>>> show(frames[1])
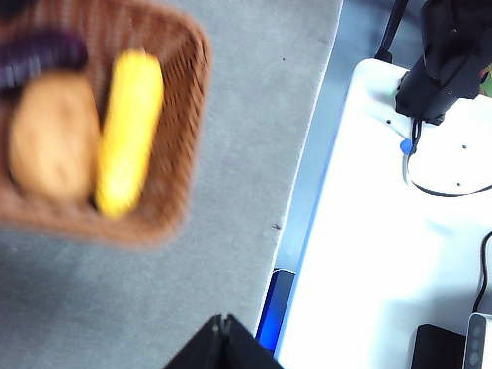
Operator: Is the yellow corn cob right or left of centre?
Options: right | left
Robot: left
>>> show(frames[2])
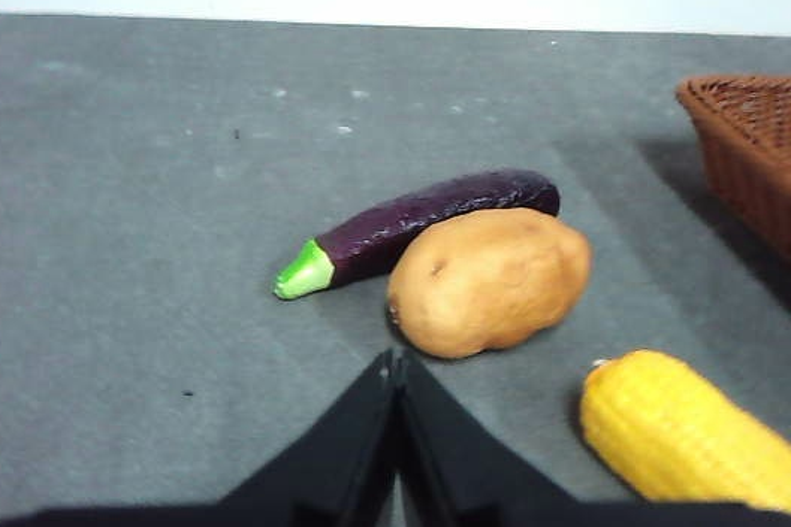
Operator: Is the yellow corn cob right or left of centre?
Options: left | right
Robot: right
